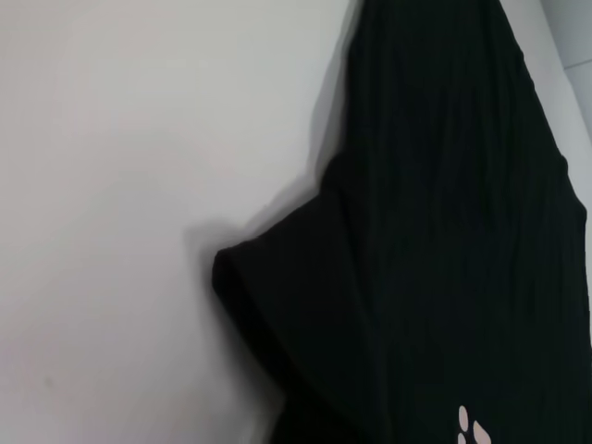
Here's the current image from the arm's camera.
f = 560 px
Q: Need depth of point (243, 379) from the camera.
1: 180 millimeters
2: 90 millimeters
3: 45 millimeters
A: 1
Q: Figure out whether point (411, 219) or point (23, 329) is nearer the camera.
1: point (411, 219)
2: point (23, 329)
A: 2
Q: Check whether the distance from the camera to point (236, 235) exceeds 100 millimeters.
1: No
2: Yes
A: 2
Q: Looking at this photo, what's the depth of point (142, 18)?
1: 345 millimeters
2: 173 millimeters
A: 2
Q: How far is point (88, 56) to point (236, 235)?
1: 38 millimeters
2: 21 millimeters
3: 71 millimeters
4: 130 millimeters
A: 3
